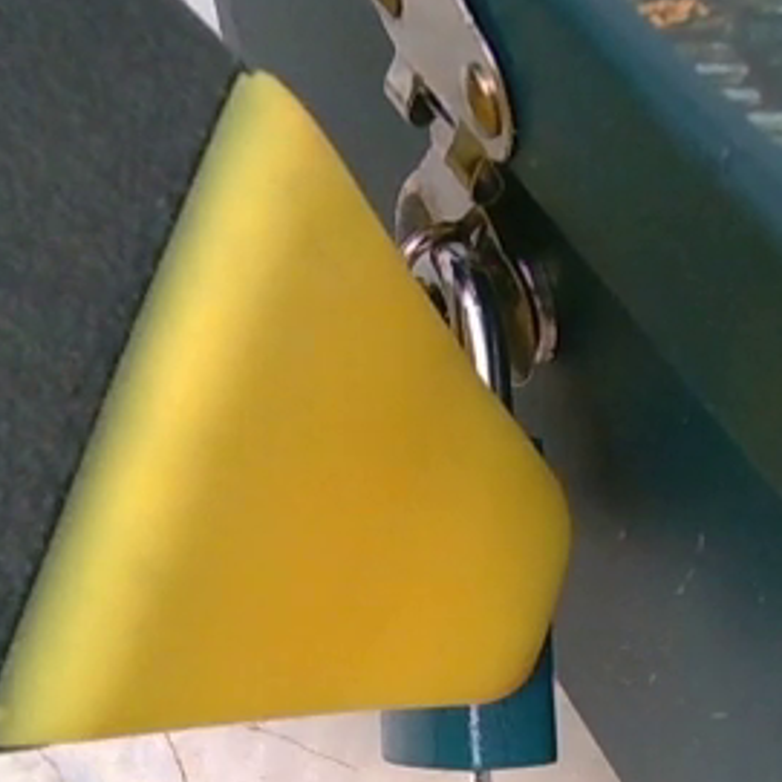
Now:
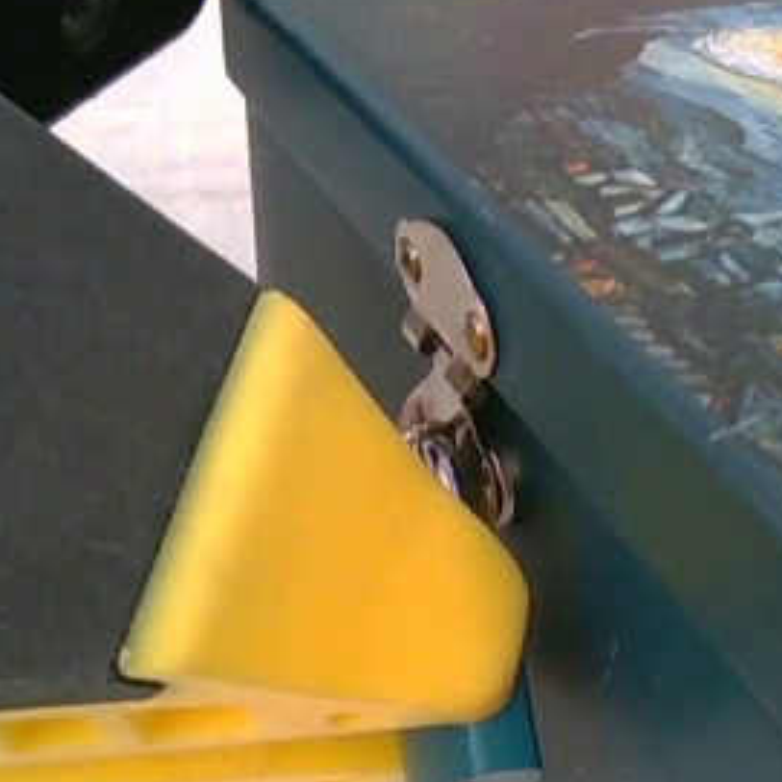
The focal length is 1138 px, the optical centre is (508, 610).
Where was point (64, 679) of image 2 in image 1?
moved
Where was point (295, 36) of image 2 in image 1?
out of view
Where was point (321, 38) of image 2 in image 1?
out of view
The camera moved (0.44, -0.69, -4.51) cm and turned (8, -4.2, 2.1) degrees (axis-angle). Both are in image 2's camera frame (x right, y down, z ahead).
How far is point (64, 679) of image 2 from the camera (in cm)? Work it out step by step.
Same point in image 1: it moved, so can't triangulate
Depth by eye ≈ 8.0 cm
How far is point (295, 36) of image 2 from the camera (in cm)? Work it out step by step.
Same point in image 1: out of view, so can't triangulate
Depth by eye ≈ 13.9 cm
